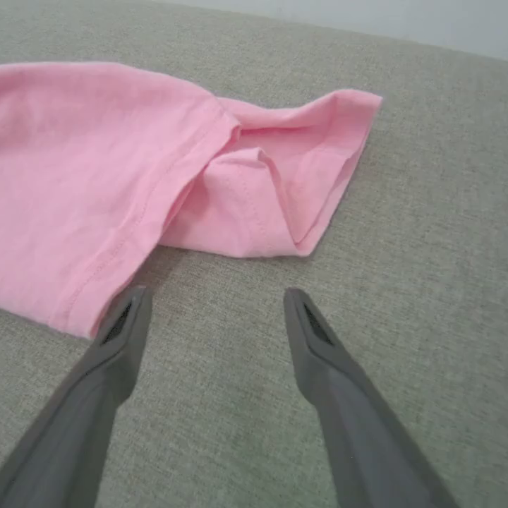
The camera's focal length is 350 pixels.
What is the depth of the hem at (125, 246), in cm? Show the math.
Real span ~ 11.9 cm
Endpoints: (66, 332), (222, 107)
Span in pixels = sqrt((222 - 66)**2 + (332 - 107)**2) = 274 px
Depth = focal length * real span / span in pixels = 350 * 11.9 / 274 = 15.2 cm
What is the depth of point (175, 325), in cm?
14.7
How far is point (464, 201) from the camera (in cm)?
17.0
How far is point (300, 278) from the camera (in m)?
0.153
